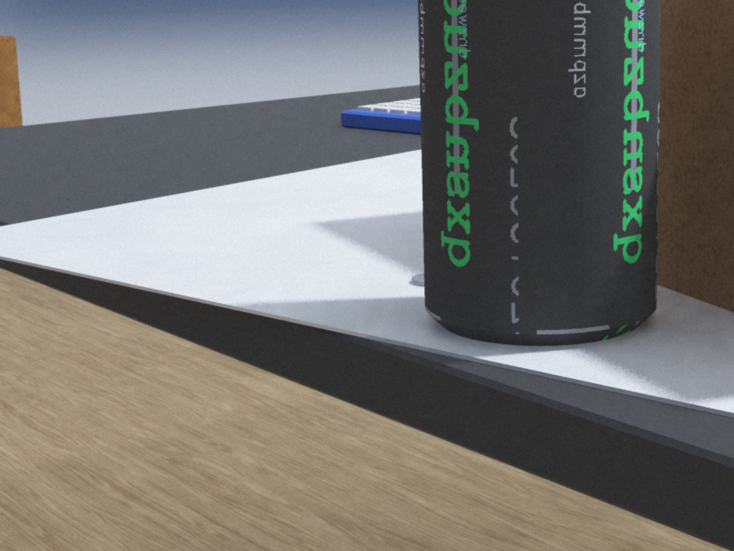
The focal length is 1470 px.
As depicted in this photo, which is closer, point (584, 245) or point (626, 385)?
point (626, 385)

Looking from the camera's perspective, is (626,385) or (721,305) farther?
(721,305)

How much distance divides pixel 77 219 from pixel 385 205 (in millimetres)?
173

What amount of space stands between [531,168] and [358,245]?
0.723ft

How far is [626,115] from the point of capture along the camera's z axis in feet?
1.713

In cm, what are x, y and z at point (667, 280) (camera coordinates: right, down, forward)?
(12.6, 0.2, 61.8)

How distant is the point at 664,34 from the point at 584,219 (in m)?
0.119

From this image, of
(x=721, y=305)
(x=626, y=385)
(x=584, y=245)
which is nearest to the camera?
(x=626, y=385)

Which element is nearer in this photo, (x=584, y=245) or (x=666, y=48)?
(x=584, y=245)

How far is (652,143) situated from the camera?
0.538m

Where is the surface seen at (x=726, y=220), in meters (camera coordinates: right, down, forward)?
(0.140, -0.021, 0.574)

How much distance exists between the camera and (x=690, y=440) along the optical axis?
0.438m

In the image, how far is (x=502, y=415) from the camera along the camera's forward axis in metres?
0.499

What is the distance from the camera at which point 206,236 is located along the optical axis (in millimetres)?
762

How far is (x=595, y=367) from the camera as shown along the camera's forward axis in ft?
1.669

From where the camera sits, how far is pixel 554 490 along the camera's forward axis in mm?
2255

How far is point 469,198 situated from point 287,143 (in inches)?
23.70

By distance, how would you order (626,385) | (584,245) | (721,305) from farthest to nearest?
(721,305) > (584,245) > (626,385)

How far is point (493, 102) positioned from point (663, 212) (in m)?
0.131

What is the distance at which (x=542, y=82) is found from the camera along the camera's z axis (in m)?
0.510

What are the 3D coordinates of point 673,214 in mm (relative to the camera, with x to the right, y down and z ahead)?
(126, -25, 608)

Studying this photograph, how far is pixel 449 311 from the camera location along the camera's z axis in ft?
1.798

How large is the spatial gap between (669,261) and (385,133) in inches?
22.33
